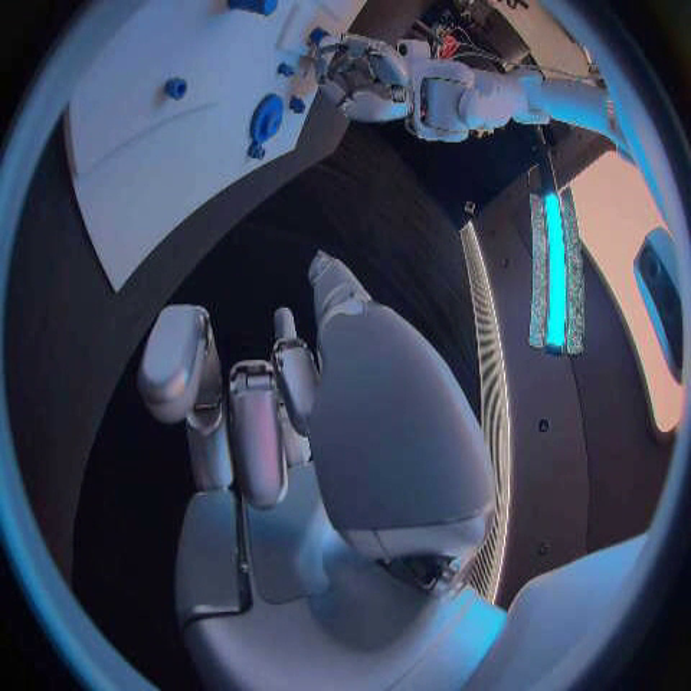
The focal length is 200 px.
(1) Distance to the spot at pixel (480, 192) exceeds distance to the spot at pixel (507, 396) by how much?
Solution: 3.1 feet
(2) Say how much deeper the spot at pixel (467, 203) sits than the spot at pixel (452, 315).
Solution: 2.9 feet
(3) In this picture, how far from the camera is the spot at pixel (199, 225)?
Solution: 0.7 feet
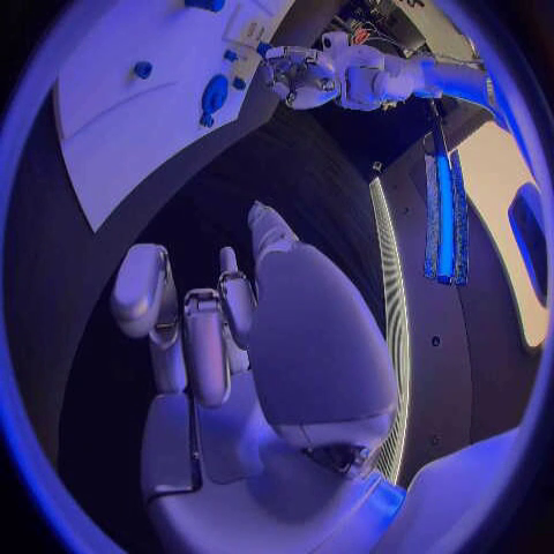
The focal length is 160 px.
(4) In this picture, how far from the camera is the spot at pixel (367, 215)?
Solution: 6.0 feet
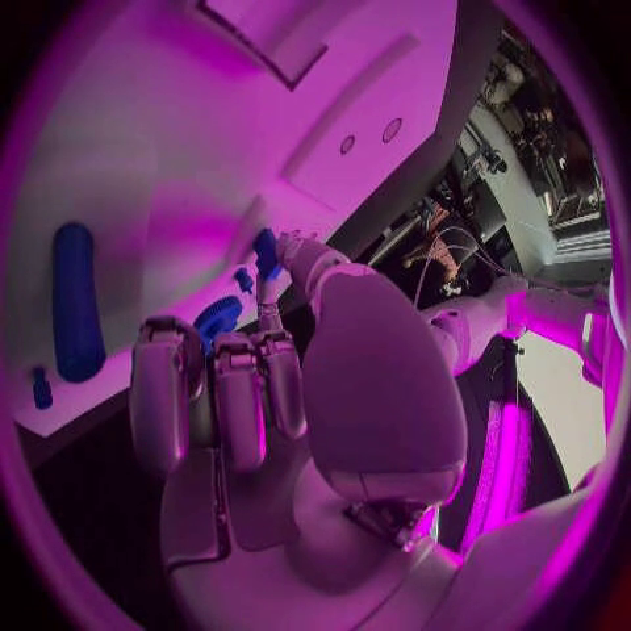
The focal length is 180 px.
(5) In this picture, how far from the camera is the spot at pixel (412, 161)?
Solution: 0.6 feet
